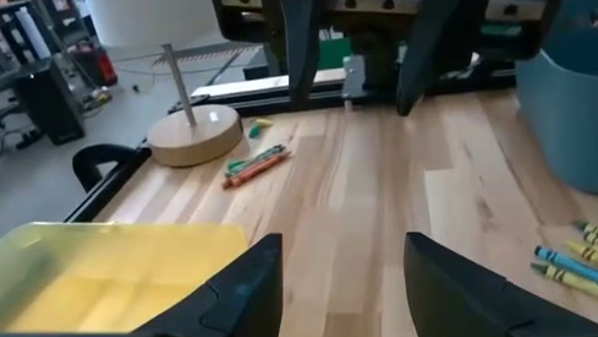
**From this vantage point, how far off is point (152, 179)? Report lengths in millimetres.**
About 567 millimetres.

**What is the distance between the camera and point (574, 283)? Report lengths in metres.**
Its depth is about 0.282 metres.

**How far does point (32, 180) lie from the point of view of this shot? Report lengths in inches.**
About 111.4 inches.

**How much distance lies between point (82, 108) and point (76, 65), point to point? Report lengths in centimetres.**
~57.9 centimetres

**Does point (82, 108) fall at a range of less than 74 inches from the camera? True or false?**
False

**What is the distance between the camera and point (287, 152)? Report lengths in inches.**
The camera is 21.6 inches from point (287, 152).

